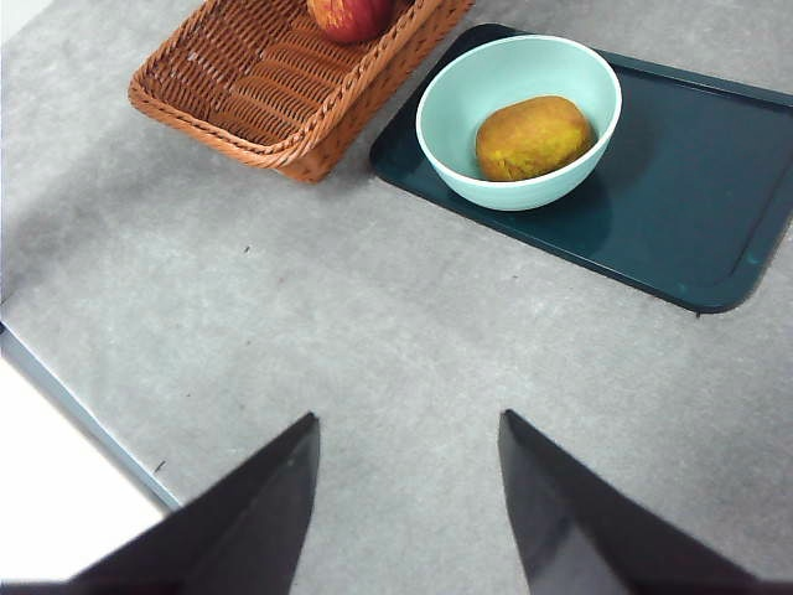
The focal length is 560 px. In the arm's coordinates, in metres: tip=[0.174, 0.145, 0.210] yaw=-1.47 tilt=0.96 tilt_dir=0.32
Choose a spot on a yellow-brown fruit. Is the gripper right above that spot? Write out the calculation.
Yellow-brown fruit: pixel (533, 138)
Spot straight below the gripper: (515, 550)
Error right in the picture ~ 0.037 m
Error up in the picture ~ 0.218 m
Picture right, in the arm's axes = (cos(yaw), sin(yaw)) = (cos(-1.47), sin(-1.47)) = (0.101, -0.995)
Picture up, in the arm's axes = (-sin(yaw), cos(yaw)) = (0.995, 0.101)
Move = error right * picture right + error up * picture up = 0.037 * (0.101, -0.995) + 0.218 * (0.995, 0.101) = (0.221, -0.015) m
Goal = tip + move = (0.174, 0.145) + (0.221, -0.015) = (0.395, 0.130) m
Distance to move = sqrt(0.221**2 + (-0.015)**2) = 0.222 m
Lined up (within 0.02 m)? 0.222 >= 0.02, so no
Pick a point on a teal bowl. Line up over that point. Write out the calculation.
Teal bowl: pixel (517, 58)
Spot straight below the gripper: (515, 550)
Error right in the picture ~ 0.035 m
Error up in the picture ~ 0.289 m
Picture right, in the arm's axes = (cos(yaw), sin(yaw)) = (cos(-1.47), sin(-1.47)) = (0.101, -0.995)
Picture up, in the arm's axes = (-sin(yaw), cos(yaw)) = (0.995, 0.101)
Move = error right * picture right + error up * picture up = 0.035 * (0.101, -0.995) + 0.289 * (0.995, 0.101) = (0.291, -0.006) m
Goal = tip + move = (0.174, 0.145) + (0.291, -0.006) = (0.465, 0.139) m
Distance to move = sqrt(0.291**2 + (-0.006)**2) = 0.291 m
Already lined up (within 0.02 m)? 0.291 >= 0.02, so no
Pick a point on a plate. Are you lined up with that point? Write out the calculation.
Plate: pixel (706, 185)
Spot straight below the gripper: (515, 550)
Error right in the picture ~ 0.135 m
Error up in the picture ~ 0.199 m
Picture right, in the arm's axes = (cos(yaw), sin(yaw)) = (cos(-1.47), sin(-1.47)) = (0.101, -0.995)
Picture up, in the arm's axes = (-sin(yaw), cos(yaw)) = (0.995, 0.101)
Move = error right * picture right + error up * picture up = 0.135 * (0.101, -0.995) + 0.199 * (0.995, 0.101) = (0.212, -0.114) m
Goal = tip + move = (0.174, 0.145) + (0.212, -0.114) = (0.386, 0.031) m
Distance to move = sqrt(0.212**2 + (-0.114)**2) = 0.241 m
Lined up (within 0.02 m)? 0.241 >= 0.02, so no
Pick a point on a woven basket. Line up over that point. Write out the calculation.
Woven basket: pixel (248, 88)
Spot straight below the gripper: (515, 550)
Error right in the picture ~ -0.193 m
Error up in the picture ~ 0.368 m
Picture right, in the arm's axes = (cos(yaw), sin(yaw)) = (cos(-1.47), sin(-1.47)) = (0.101, -0.995)
Picture up, in the arm's axes = (-sin(yaw), cos(yaw)) = (0.995, 0.101)
Move = error right * picture right + error up * picture up = -0.193 * (0.101, -0.995) + 0.368 * (0.995, 0.101) = (0.347, 0.229) m
Goal = tip + move = (0.174, 0.145) + (0.347, 0.229) = (0.521, 0.374) m
Distance to move = sqrt(0.347**2 + 0.229**2) = 0.416 m
Already lined up (within 0.02 m)? 0.416 >= 0.02, so no
